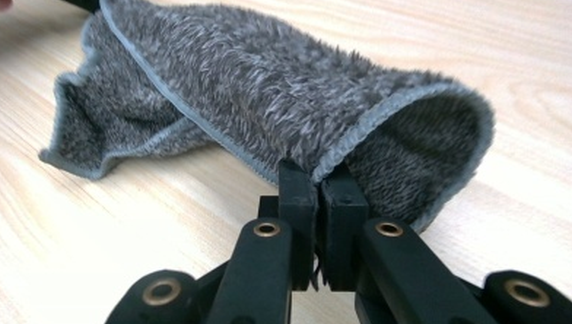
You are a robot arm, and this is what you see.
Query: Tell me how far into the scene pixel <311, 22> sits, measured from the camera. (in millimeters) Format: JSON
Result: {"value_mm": 224}
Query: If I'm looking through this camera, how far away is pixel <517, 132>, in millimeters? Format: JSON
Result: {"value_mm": 163}
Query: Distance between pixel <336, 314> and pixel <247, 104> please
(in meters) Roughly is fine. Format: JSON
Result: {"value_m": 0.09}
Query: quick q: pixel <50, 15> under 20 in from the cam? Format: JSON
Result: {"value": true}
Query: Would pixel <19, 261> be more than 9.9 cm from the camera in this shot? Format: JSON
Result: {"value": true}
